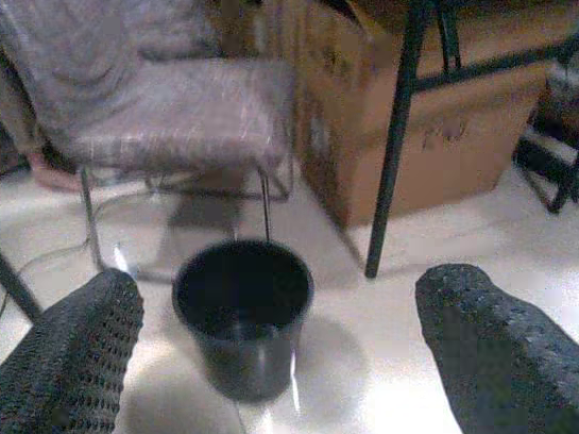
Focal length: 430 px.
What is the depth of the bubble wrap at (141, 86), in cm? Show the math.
Physical size ≈ 49.6 cm
Edge pixels: (26, 86), (292, 86)
Size in the image = 292 − 26 = 266 px
Distance = focal length × physical size ÷ size in the image = 430 × 49.6 ÷ 266 = 80.2 cm
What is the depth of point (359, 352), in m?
0.87
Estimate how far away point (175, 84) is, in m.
0.88
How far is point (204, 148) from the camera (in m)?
0.73
